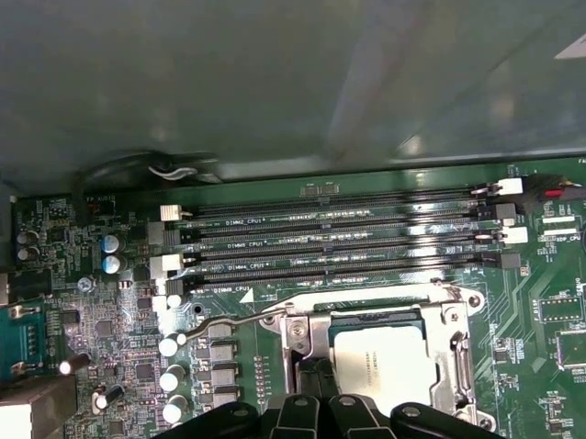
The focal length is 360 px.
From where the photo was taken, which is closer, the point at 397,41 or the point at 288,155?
the point at 397,41

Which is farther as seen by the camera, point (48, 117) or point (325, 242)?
point (325, 242)

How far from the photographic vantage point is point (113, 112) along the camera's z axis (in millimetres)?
89

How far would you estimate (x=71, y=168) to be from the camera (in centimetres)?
13.3

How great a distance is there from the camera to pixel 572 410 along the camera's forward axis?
0.16 meters

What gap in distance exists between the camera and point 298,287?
164 millimetres

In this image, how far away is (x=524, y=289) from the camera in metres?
0.17

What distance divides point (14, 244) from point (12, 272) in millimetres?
25

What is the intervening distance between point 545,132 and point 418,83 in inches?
3.07

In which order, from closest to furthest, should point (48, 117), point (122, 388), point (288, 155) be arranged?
point (48, 117), point (288, 155), point (122, 388)

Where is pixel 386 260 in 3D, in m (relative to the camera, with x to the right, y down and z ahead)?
(0.042, 0.019, 0.164)

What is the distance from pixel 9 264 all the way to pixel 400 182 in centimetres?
17.8

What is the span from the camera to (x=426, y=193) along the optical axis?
16.6cm

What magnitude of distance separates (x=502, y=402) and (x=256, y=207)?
0.14 meters

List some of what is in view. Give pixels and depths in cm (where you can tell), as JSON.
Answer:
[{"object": "thin wire locking lever", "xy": [227, 320]}, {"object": "cpu cover", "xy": [455, 352], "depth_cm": 15.8}]

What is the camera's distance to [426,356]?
0.16 m

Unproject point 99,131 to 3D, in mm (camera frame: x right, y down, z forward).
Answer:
(-54, -25, 101)

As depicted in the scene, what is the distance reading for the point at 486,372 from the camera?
0.16 metres
